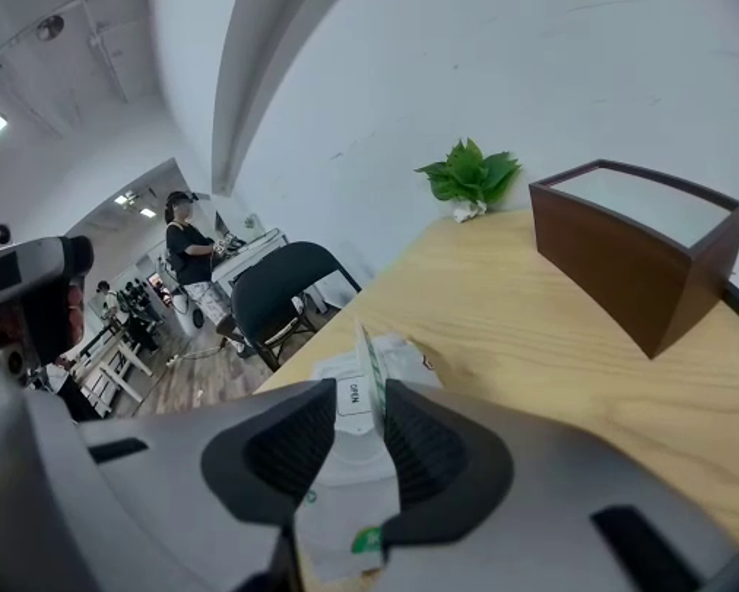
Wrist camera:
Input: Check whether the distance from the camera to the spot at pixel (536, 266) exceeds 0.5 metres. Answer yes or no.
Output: no
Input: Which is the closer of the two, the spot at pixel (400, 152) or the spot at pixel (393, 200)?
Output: spot at pixel (400, 152)
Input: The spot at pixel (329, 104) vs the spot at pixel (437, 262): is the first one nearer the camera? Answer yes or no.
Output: no
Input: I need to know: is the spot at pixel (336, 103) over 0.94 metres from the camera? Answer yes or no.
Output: no
